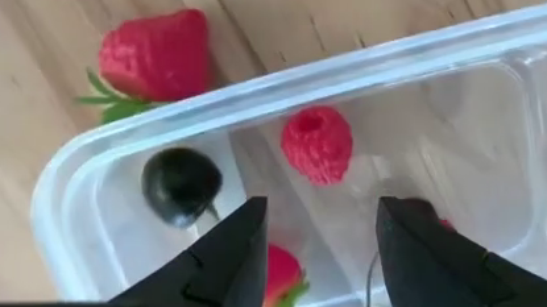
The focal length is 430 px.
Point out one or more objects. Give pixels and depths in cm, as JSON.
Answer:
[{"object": "raspberry", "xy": [316, 146], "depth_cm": 12.7}, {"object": "strawberry", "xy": [281, 277], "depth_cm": 15.1}, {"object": "dark berry", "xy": [181, 183], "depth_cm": 13.0}]

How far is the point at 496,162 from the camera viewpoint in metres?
0.154

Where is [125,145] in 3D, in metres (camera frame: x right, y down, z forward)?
(-0.046, -0.003, 0.137)

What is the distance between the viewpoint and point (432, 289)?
0.075 m

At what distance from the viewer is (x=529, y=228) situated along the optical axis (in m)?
0.163

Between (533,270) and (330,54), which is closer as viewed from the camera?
(330,54)

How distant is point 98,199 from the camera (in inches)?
5.92

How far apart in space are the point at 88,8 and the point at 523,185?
0.546 feet

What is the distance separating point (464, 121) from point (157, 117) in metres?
0.105

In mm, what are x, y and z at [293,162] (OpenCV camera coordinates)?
(6, 3, 135)

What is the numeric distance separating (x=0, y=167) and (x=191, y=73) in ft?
0.279

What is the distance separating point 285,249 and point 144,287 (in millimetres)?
102

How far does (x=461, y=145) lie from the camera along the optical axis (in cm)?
15.2

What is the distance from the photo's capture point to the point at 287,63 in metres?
0.144

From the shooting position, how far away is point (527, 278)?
0.064m

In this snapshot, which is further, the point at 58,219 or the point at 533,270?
the point at 533,270

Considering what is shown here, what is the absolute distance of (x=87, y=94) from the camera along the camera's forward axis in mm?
148
